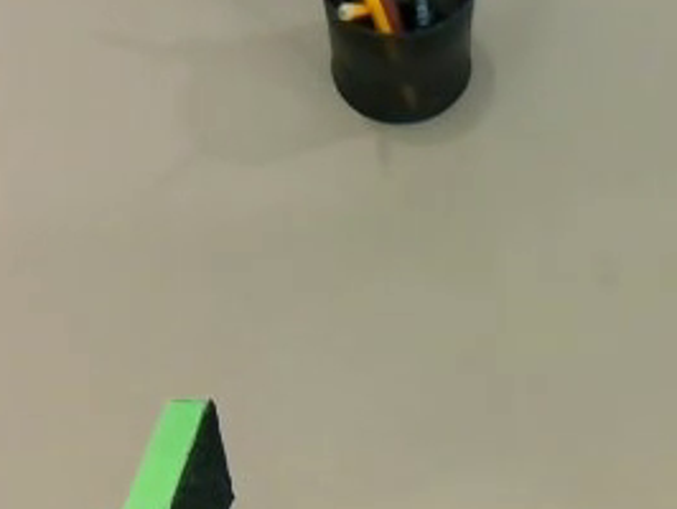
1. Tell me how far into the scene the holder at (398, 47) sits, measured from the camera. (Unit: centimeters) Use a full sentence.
The z-distance from the camera to the holder at (398, 47) is 44.7 cm.
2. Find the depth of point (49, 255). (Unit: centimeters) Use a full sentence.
Point (49, 255) is at a depth of 51.2 cm.
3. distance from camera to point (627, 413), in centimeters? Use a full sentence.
The estimated depth of point (627, 413) from the camera is 45.9 cm.
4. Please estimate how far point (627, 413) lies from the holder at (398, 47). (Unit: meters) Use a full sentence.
The estimated distance from the holder at (398, 47) to point (627, 413) is 0.221 m.
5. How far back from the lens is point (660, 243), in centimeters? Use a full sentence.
In this image, the depth of point (660, 243) is roughly 48.6 cm.
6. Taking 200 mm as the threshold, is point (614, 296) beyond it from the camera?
Yes.
